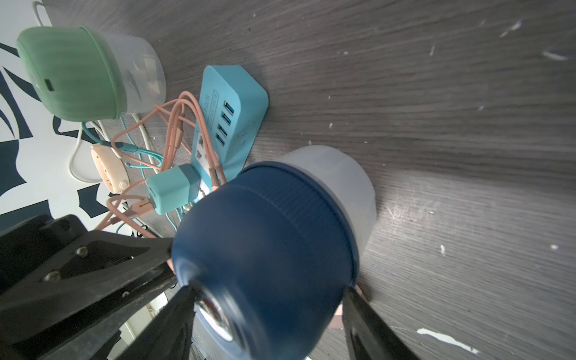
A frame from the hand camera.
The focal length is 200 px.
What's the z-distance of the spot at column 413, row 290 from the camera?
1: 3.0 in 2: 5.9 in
2

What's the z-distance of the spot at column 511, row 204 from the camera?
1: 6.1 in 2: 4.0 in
2

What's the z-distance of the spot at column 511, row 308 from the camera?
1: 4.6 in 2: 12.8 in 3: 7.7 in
1

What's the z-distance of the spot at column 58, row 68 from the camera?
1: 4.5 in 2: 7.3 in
2

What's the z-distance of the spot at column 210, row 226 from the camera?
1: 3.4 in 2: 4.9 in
1

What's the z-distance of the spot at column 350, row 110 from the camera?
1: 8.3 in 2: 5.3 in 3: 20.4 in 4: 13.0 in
2

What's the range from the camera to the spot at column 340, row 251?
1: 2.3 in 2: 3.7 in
2

